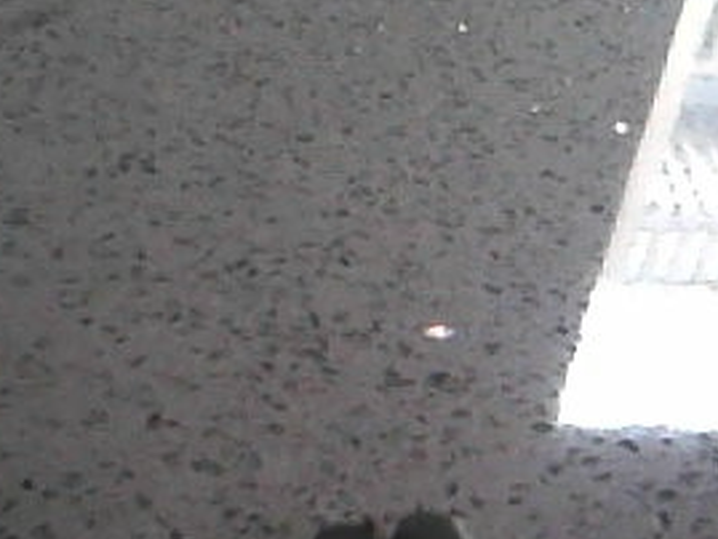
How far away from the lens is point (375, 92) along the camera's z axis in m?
0.26

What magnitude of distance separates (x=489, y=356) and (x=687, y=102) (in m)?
0.10

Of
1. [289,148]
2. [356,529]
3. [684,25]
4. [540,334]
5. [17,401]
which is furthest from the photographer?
[684,25]

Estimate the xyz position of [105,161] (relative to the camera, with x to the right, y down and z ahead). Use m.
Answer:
(-0.044, -0.019, 0.229)

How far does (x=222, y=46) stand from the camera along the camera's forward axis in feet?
0.88

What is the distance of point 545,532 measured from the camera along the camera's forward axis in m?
0.17

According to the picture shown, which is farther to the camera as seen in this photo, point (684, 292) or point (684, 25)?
point (684, 25)

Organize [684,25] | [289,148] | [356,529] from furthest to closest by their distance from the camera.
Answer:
[684,25], [289,148], [356,529]

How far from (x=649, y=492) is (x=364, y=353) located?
47 millimetres

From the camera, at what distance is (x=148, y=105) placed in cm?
24.5

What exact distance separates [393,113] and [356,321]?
6.6cm

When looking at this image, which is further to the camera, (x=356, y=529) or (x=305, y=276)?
(x=305, y=276)

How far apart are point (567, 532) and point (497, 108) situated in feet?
0.37

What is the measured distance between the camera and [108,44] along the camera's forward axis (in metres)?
0.26

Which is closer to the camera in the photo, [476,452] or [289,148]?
[476,452]

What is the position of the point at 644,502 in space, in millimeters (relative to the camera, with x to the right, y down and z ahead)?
(40, 32, 181)

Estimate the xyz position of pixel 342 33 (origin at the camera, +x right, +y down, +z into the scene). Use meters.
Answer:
(-0.003, -0.051, 0.280)

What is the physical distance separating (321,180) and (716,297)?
7.2 centimetres

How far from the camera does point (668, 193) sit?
24.7cm

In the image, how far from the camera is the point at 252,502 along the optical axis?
0.17m

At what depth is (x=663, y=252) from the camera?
231mm

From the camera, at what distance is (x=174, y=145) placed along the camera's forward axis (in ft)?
0.77

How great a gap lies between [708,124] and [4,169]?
0.468 feet
